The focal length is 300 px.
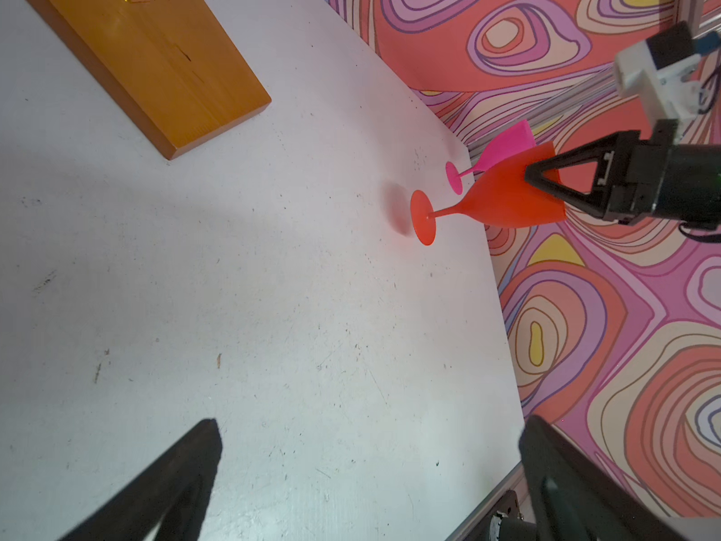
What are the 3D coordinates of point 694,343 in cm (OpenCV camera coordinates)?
(60.2, 12.2, 53.5)

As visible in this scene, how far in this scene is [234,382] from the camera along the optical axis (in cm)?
23.2

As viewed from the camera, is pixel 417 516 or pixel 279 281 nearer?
pixel 279 281

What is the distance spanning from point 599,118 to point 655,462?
0.671m

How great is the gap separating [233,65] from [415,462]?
0.438 meters

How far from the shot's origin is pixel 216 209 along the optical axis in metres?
0.254

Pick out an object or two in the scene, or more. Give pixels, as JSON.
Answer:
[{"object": "red wine glass", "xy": [506, 196]}]

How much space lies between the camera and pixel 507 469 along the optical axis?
53.7 cm

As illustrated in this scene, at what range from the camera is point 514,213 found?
340 mm

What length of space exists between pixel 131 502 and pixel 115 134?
0.234 m

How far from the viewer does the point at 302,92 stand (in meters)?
0.369

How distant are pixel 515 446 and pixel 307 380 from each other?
51.3 centimetres

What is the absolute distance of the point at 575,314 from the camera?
2.178 feet

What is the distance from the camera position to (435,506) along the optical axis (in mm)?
372

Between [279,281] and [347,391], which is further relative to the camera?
[347,391]

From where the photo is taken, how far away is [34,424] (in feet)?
0.515

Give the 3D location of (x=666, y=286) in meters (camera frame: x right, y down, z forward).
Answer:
(0.587, 0.028, 0.569)

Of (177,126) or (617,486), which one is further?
(177,126)
